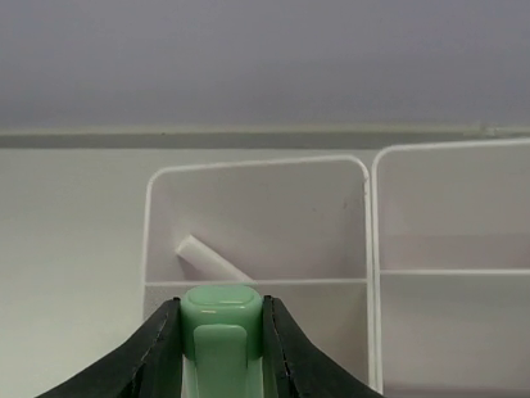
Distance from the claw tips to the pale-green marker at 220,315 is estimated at 1.3 cm.
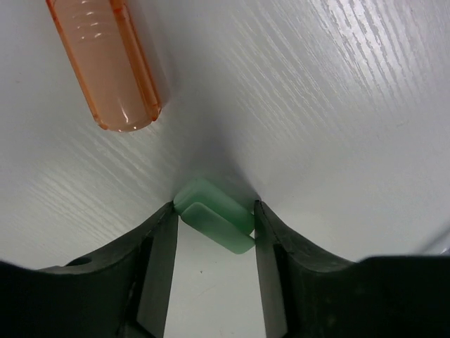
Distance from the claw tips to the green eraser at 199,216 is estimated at 1.5 cm.
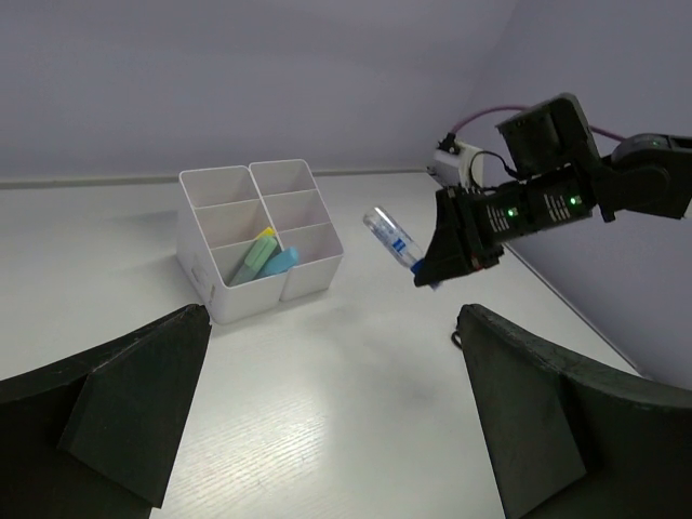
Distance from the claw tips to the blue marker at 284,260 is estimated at 38.6 cm.
